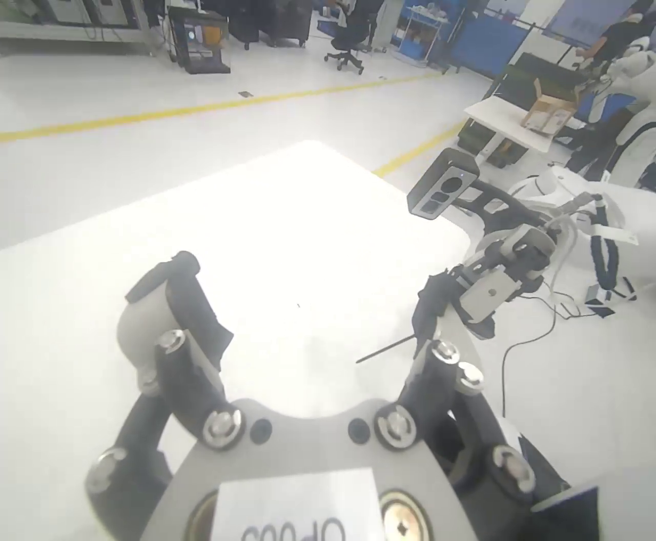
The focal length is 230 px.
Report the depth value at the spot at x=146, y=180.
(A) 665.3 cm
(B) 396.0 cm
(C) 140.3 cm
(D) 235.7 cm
(C) 140.3 cm
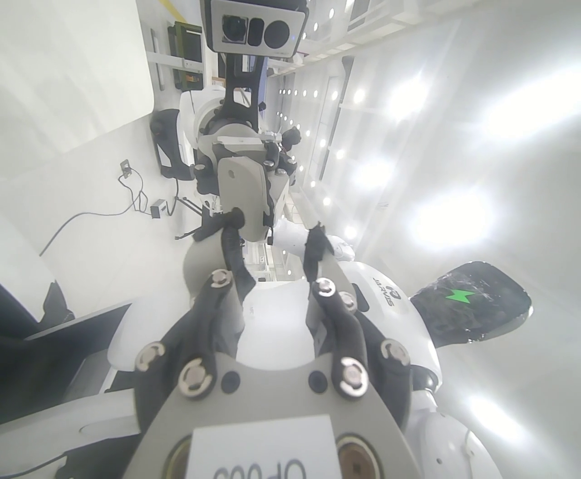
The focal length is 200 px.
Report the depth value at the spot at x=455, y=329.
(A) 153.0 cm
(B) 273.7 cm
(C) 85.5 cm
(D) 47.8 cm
(D) 47.8 cm
